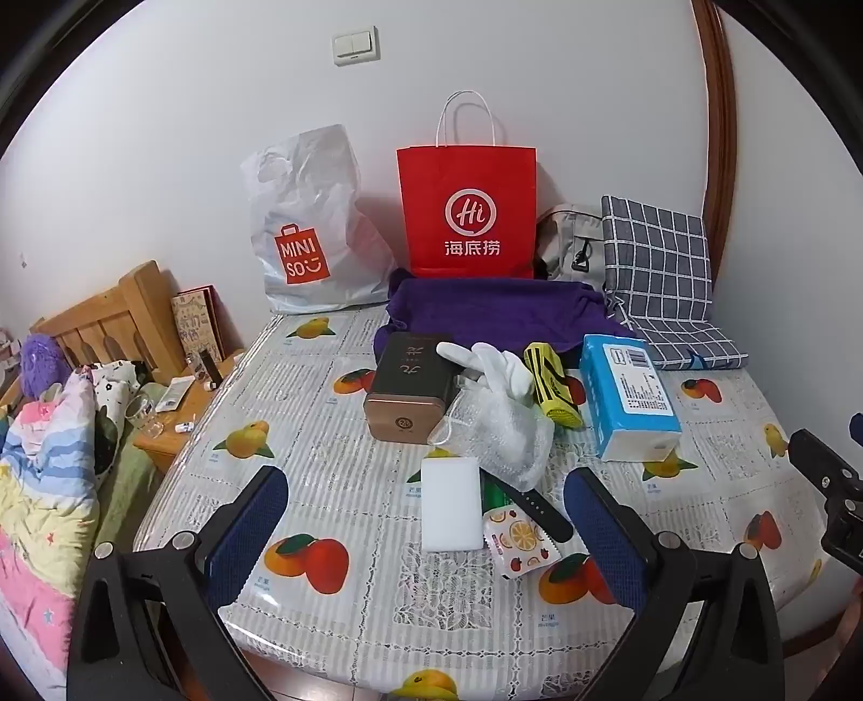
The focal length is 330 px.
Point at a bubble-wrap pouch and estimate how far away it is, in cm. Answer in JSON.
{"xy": [505, 432], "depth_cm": 30.1}
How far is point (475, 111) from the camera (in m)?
0.480
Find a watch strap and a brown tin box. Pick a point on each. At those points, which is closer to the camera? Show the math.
Watch strap: at (540, 510), depth ≈ 26.1 cm
Brown tin box: at (410, 389), depth ≈ 32.6 cm
Comparison: 26.1 < 32.6
Closer: watch strap
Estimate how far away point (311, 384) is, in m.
0.437
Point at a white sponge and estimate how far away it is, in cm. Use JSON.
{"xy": [451, 504], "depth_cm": 25.4}
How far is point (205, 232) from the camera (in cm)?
64.7
